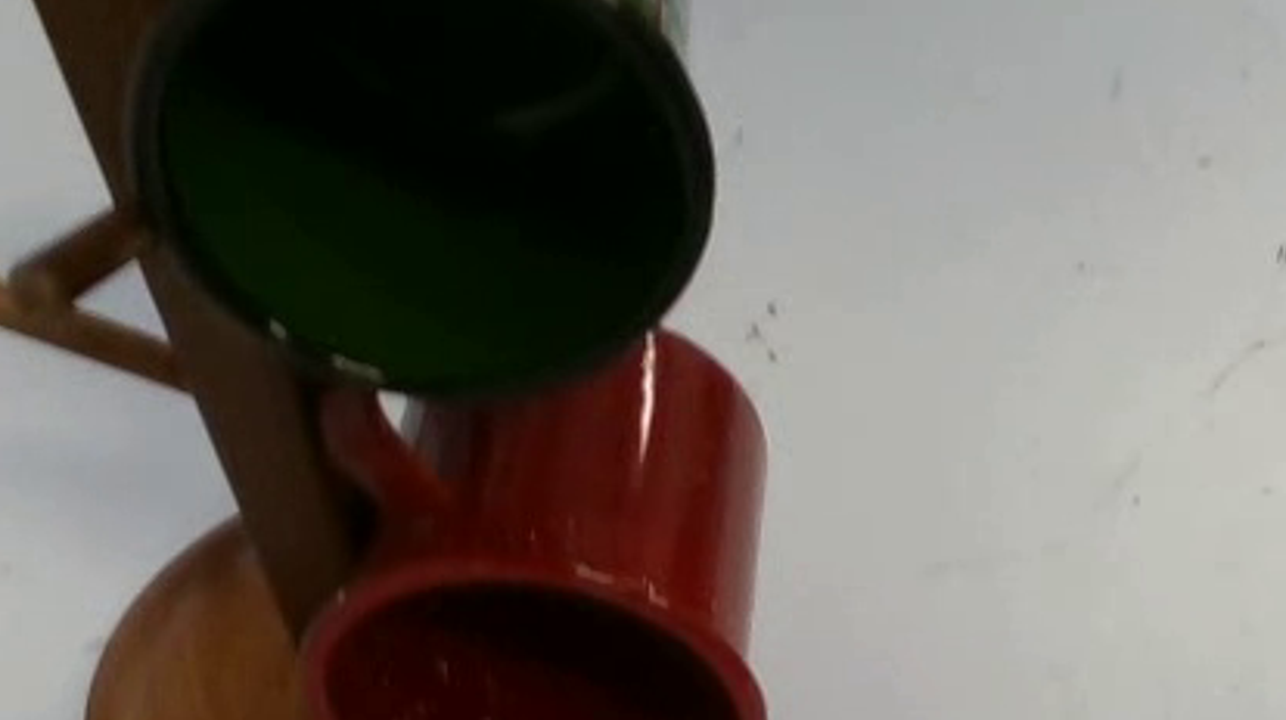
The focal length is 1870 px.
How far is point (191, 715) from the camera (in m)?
0.487
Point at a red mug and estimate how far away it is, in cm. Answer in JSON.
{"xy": [526, 659], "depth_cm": 45.8}
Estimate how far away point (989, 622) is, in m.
0.512
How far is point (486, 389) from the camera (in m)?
0.322
